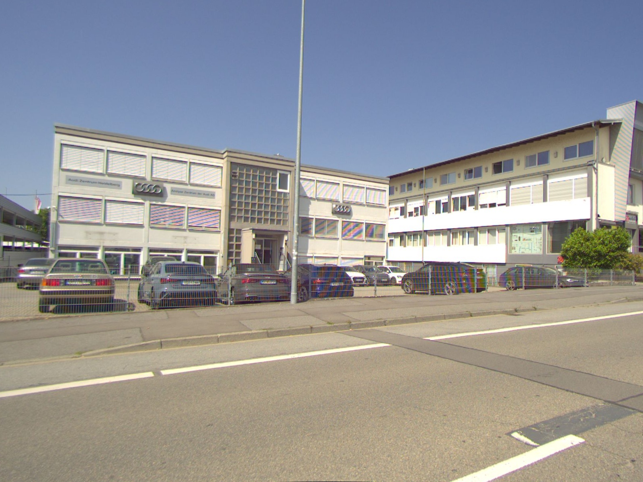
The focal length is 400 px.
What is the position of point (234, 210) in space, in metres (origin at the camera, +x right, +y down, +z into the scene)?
(-6.20, -2.11, 28.46)

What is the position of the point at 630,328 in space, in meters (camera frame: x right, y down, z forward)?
(6.69, 1.82, 8.38)

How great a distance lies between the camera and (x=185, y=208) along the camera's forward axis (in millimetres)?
27762

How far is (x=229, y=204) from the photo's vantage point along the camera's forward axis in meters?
28.3

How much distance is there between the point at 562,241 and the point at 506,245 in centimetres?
596

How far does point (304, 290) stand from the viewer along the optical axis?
13937 mm

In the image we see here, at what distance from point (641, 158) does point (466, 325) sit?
3271 centimetres

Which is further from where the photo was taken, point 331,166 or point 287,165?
point 331,166

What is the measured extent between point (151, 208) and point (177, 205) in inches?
203

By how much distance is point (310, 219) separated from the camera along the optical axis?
107 ft

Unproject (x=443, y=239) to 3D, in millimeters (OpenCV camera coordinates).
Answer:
(13014, -120, 41926)

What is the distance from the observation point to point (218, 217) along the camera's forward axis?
2886 cm

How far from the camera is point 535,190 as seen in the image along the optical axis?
32919mm

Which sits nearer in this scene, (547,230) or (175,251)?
(175,251)

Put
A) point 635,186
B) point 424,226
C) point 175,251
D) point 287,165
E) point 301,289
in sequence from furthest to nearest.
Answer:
1. point 424,226
2. point 635,186
3. point 287,165
4. point 175,251
5. point 301,289

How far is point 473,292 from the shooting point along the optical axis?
15.0 meters

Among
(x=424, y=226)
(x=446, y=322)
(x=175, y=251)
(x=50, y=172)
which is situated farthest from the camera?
(x=424, y=226)

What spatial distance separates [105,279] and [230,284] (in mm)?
3580

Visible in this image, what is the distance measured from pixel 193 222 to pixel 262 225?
4.80 metres

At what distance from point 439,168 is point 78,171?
3473 cm

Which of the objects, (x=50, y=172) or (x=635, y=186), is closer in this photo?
(x=50, y=172)

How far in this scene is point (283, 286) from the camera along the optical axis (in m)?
12.2

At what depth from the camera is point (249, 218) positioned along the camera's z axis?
29020mm
